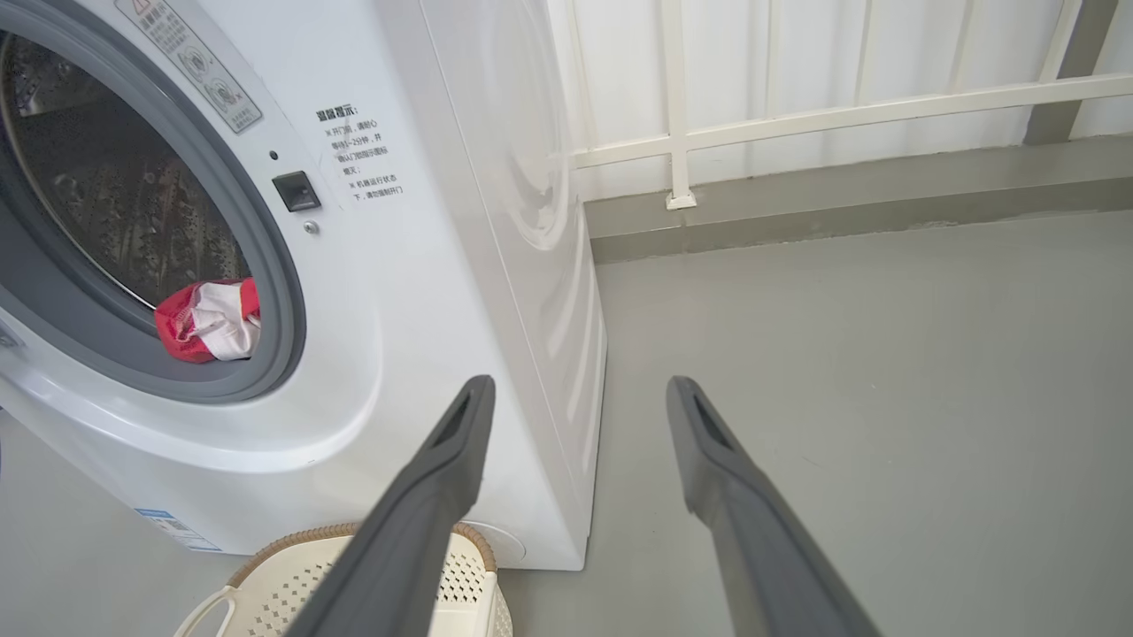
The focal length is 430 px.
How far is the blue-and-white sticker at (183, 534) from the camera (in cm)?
60.2
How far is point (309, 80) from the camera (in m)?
0.202
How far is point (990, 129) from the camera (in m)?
0.980
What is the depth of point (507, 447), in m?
0.358
